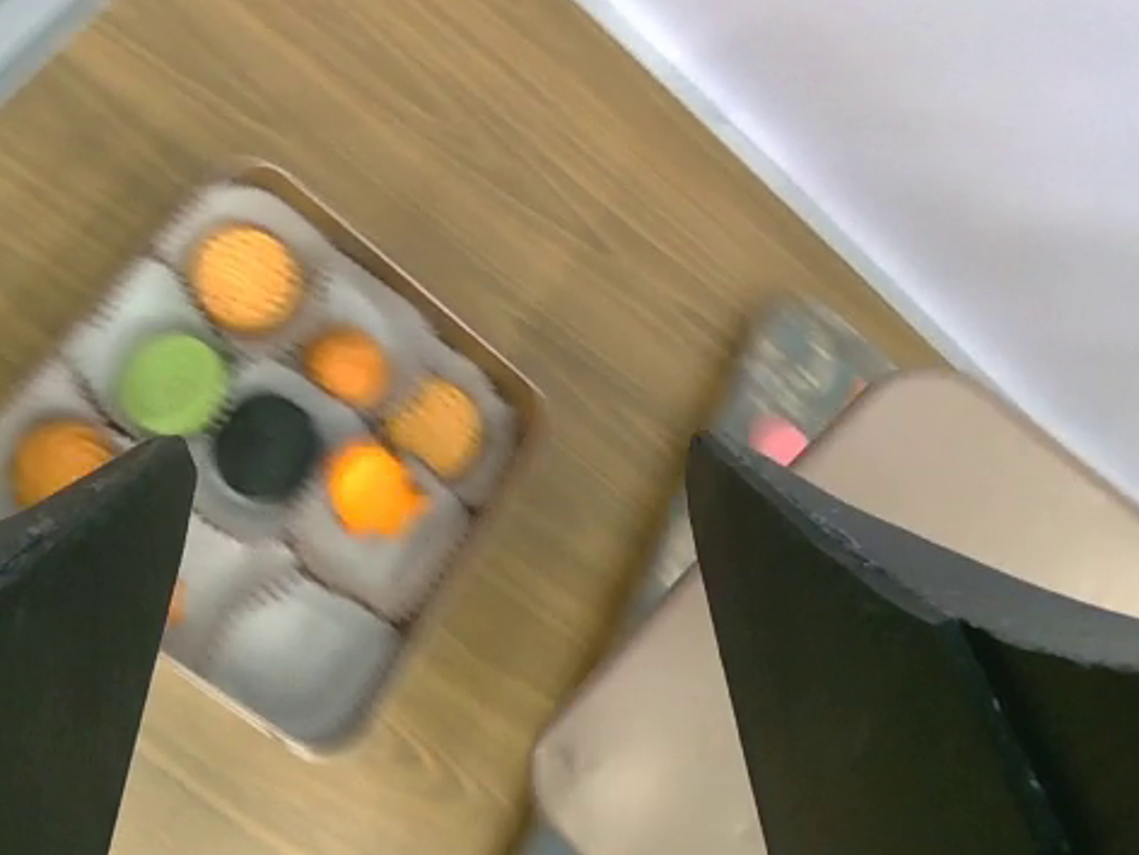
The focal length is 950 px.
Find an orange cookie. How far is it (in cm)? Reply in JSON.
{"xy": [249, 281], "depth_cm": 43.3}
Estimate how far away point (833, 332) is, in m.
0.59
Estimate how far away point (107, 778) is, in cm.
11.6
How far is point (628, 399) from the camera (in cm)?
52.2
